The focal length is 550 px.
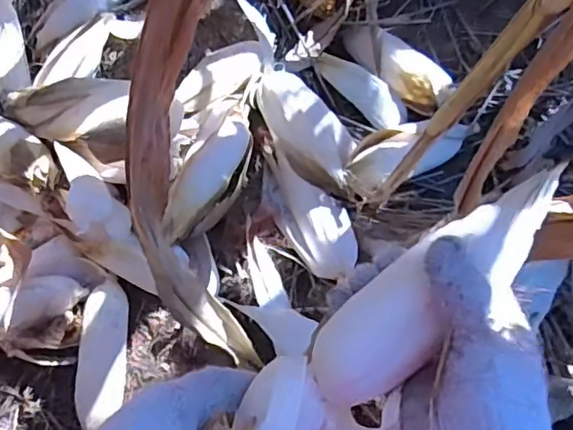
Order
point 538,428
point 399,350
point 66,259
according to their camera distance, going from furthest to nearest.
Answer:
1. point 66,259
2. point 399,350
3. point 538,428

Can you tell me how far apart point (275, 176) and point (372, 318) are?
0.459 m

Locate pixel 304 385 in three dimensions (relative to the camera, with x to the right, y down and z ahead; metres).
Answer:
(0.008, 0.094, 0.316)

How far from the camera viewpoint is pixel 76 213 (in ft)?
1.952

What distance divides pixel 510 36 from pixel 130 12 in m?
0.583

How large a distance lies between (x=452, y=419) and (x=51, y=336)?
20.11 inches

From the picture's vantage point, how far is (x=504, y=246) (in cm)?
33.1

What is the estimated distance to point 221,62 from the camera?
0.752 metres

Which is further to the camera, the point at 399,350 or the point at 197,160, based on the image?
the point at 197,160

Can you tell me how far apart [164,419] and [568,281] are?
63.4cm

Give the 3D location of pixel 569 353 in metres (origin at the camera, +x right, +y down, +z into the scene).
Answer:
(0.327, 0.160, 0.709)

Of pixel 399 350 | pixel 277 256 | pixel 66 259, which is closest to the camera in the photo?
pixel 399 350

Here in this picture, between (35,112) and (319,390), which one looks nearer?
(319,390)

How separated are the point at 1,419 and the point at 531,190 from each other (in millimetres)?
643

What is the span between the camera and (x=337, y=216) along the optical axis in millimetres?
710

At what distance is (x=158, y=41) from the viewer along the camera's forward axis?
9.64 inches

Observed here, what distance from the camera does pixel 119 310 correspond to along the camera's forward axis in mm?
644

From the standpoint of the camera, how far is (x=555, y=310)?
29.55 inches

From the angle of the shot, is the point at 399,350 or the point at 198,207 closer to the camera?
the point at 399,350

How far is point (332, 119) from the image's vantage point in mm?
776

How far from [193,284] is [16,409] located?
0.374 meters

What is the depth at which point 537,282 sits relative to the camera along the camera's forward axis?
0.741 m

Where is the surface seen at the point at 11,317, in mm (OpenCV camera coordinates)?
(-316, 118, 600)
